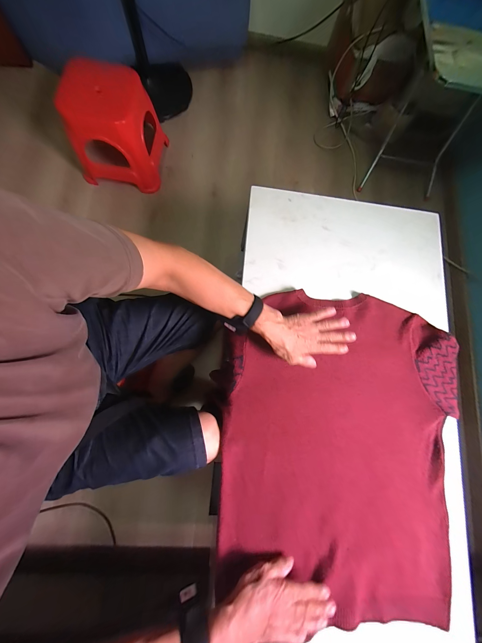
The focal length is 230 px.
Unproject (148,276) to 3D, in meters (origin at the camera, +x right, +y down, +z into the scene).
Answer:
(-0.118, -0.057, 0.291)

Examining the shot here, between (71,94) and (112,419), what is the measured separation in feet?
3.249

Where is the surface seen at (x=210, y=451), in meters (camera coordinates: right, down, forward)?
(-0.057, 0.243, 0.427)

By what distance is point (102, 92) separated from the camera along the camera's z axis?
0.737m

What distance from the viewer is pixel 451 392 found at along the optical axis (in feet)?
1.638

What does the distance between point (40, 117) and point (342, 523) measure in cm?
165.9

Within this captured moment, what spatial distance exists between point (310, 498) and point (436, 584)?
26.9 centimetres

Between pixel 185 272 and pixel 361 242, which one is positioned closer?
pixel 185 272

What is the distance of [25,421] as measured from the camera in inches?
8.98

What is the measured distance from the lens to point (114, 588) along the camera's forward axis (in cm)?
59.8

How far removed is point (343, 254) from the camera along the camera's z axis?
0.552m

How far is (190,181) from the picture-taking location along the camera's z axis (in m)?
1.032

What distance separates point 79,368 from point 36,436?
104 millimetres

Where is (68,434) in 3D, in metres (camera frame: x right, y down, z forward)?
(-0.239, 0.156, 0.316)

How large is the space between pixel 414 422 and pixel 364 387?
0.126 m

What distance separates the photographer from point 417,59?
0.985m

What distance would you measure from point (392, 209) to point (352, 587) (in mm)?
797

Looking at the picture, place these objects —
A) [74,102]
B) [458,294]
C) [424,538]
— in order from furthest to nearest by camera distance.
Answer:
[458,294] > [74,102] > [424,538]

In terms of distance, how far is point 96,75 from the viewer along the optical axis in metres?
0.728

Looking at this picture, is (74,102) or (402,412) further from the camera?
(74,102)

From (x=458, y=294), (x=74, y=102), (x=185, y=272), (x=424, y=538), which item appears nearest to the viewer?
(x=185, y=272)

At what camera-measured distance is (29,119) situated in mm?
962

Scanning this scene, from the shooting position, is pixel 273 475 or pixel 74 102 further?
pixel 74 102
